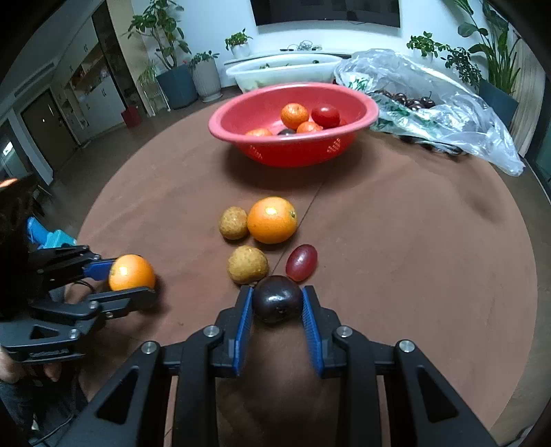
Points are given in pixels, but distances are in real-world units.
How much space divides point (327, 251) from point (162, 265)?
0.473ft

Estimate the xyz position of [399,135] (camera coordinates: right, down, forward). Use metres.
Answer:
(0.173, -0.146, 0.235)

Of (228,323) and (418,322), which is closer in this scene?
(228,323)

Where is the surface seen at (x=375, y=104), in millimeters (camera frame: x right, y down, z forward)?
(111, -151, 181)

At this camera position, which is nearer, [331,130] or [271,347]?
[271,347]

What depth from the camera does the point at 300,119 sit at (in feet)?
0.800

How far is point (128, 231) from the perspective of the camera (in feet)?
0.679

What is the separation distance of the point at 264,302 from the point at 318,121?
0.198 m

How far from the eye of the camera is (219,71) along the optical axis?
66.61 inches

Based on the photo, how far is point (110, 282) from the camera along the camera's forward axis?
12.2 cm

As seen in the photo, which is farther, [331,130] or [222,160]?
[222,160]

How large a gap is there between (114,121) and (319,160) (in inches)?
158.37

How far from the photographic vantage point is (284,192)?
199 millimetres

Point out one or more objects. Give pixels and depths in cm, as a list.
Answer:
- dark purple round plum (277, 303): 11.1 cm
- red plastic colander bowl (293, 151): 17.7 cm
- red oval grape (302, 262): 13.9 cm

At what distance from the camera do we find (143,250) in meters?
0.187

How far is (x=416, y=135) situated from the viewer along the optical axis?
0.615ft

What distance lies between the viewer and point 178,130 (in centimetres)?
36.0

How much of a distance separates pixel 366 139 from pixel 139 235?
0.302 meters
